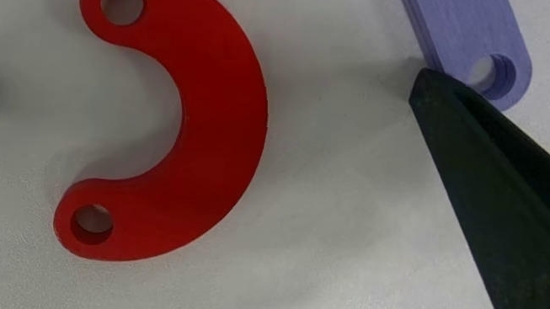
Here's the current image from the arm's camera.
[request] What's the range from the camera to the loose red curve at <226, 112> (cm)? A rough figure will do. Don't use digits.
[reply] Twelve centimetres
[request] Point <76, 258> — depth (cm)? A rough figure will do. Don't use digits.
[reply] Thirteen centimetres
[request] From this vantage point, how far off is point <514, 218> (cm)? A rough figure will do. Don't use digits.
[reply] Nine centimetres
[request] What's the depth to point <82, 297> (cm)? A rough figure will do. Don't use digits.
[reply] Thirteen centimetres
